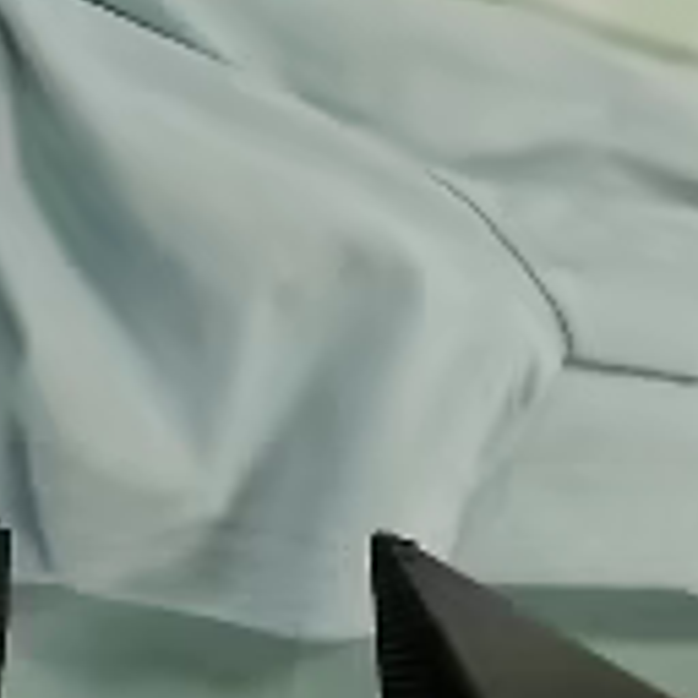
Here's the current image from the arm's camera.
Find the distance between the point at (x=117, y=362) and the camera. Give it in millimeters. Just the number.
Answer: 316
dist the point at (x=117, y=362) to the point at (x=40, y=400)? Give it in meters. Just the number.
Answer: 0.021
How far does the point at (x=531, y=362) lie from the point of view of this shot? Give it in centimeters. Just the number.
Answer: 38.5
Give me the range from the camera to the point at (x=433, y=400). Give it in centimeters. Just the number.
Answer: 36.8
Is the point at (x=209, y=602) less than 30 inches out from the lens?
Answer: yes
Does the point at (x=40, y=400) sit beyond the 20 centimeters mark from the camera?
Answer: yes
